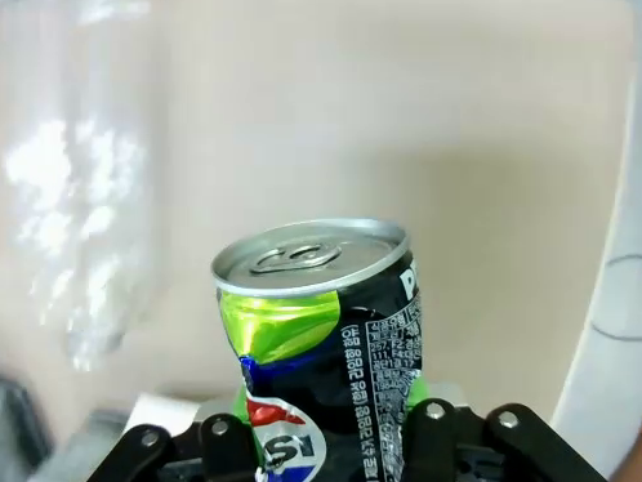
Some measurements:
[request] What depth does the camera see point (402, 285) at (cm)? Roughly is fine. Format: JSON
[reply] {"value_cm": 11}
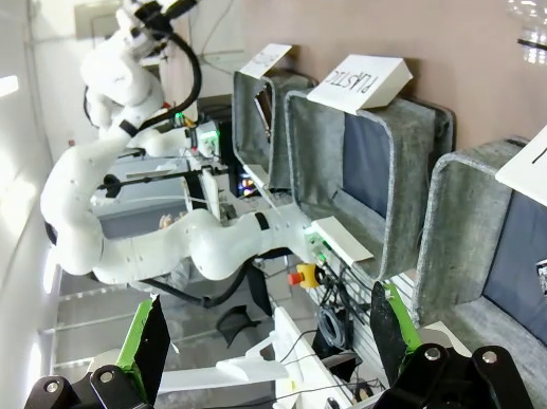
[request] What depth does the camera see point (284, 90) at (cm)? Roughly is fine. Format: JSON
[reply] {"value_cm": 68}
